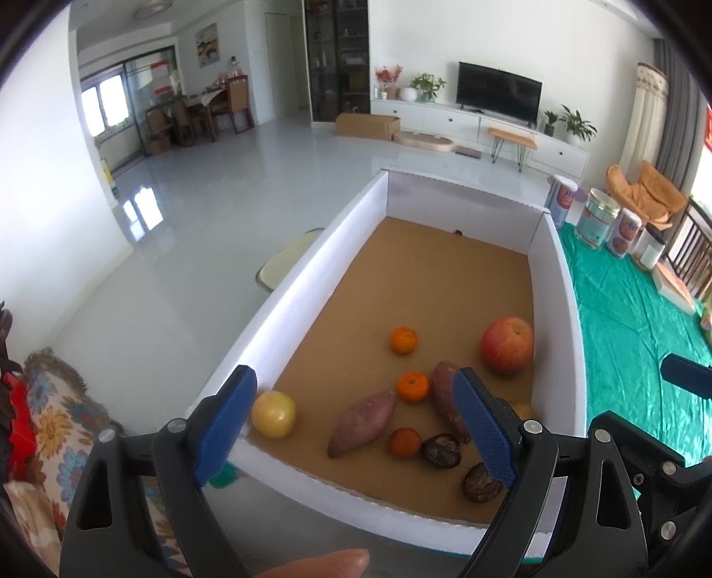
Q1. depth from camera for the surface at (398,177)
(a) 44.4 centimeters (b) 6.3 centimeters (c) 23.2 centimeters (d) 12.1 centimeters
A1. a

Q2. which one closer to camera, the surface at (253,110) or the surface at (187,203)?
(a) the surface at (187,203) (b) the surface at (253,110)
A2. a

Q3. Is it the case that the surface at (333,507) is closer to the camera than the surface at (173,189)?
(a) Yes (b) No
A3. a

Q4. Is the camera more than 7.7 centimeters away from the surface at (311,478)?
(a) Yes (b) No
A4. a

Q5. What distance is the surface at (352,270) from the camera at?
(a) 19.2 centimeters (b) 41.2 centimeters
A5. b

Q6. In the actual world, the surface at (253,110) is how far from the surface at (398,177)?
(a) 266.8 centimeters (b) 410.5 centimeters (c) 173.4 centimeters
A6. b

